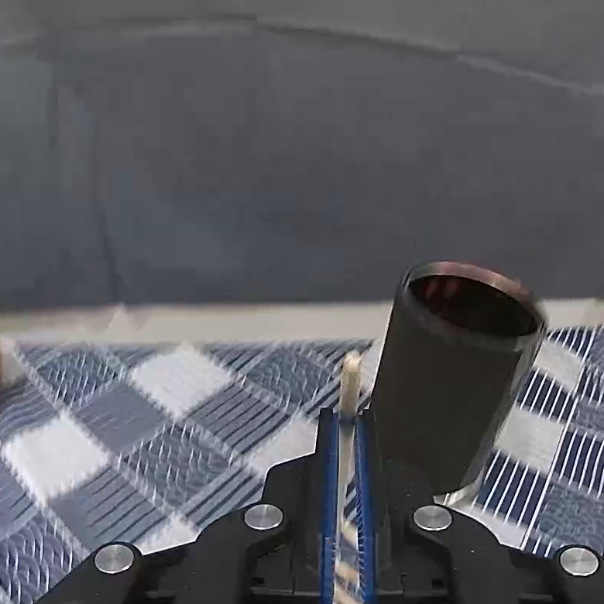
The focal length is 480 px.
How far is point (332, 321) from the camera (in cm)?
55.2
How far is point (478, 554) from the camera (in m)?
0.065
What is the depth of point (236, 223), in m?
0.485
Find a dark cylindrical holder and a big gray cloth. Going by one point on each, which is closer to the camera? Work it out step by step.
Dark cylindrical holder: at (444, 355), depth: about 28.3 cm
Big gray cloth: at (255, 51), depth: about 39.6 cm
Compare the depths: 28.3 < 39.6
Closer to the camera: dark cylindrical holder
